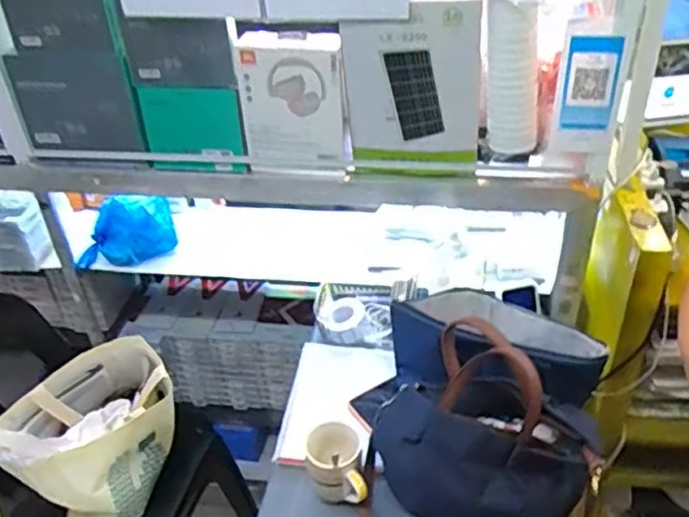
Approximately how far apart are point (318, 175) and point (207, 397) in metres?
0.73

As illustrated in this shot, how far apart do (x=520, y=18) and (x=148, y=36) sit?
57.3cm

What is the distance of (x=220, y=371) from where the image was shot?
155.4cm

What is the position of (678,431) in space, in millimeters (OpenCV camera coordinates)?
(603, 312, 1144)

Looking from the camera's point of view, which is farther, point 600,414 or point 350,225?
point 350,225

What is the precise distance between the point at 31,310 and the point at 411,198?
860 mm

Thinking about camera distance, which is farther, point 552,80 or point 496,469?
point 552,80

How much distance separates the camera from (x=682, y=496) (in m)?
1.37

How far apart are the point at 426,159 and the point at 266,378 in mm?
727

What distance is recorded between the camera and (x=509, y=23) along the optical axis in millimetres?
934

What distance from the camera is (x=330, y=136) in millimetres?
1078

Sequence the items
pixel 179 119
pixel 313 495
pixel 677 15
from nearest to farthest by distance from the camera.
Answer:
pixel 313 495 → pixel 179 119 → pixel 677 15

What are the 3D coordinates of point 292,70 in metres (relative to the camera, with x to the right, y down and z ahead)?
(-0.082, -0.296, 1.027)

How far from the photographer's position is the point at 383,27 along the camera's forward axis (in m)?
0.95

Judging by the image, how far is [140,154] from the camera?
112.0 centimetres

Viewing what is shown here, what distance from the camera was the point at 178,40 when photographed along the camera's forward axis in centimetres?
103.3

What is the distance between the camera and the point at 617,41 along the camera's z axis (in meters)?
0.92

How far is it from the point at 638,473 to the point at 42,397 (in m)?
1.11

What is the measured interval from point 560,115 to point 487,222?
409 mm

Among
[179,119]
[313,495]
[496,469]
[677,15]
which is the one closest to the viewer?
[496,469]

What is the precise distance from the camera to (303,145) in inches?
43.04

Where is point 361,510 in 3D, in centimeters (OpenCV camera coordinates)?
(2.6, 35.6, 92.6)

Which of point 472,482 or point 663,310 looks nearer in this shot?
point 472,482
